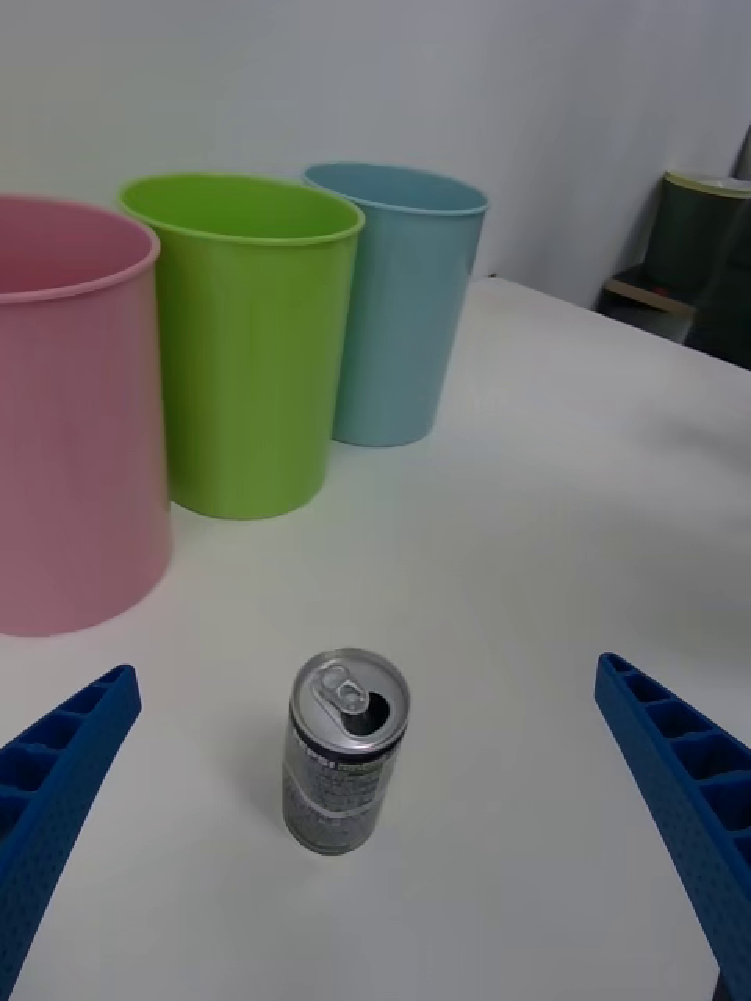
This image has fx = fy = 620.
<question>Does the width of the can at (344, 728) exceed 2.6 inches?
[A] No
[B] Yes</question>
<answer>A</answer>
